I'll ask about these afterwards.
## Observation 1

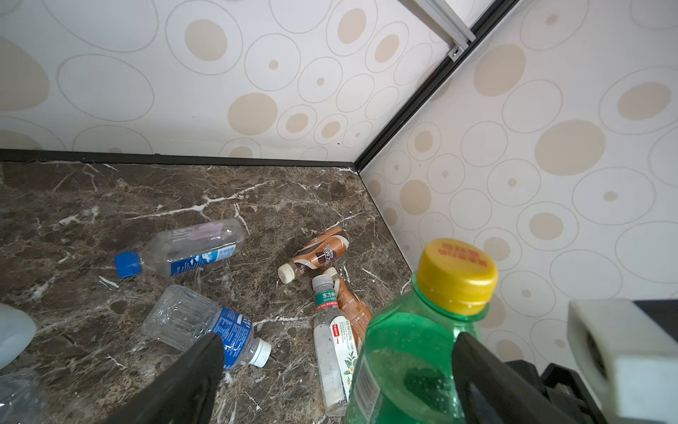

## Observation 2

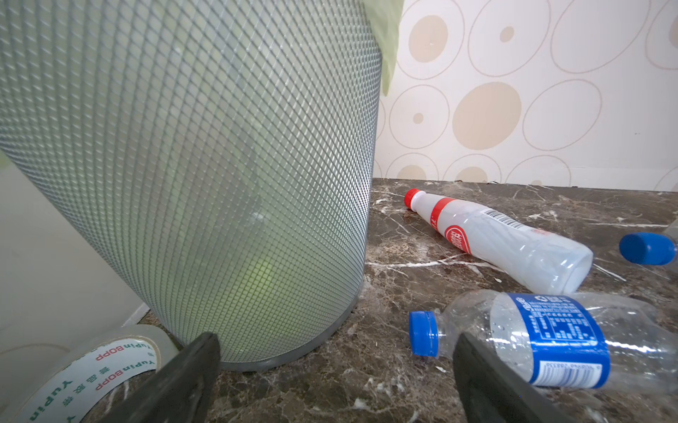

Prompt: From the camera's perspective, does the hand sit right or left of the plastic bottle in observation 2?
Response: Left

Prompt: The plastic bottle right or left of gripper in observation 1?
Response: Left

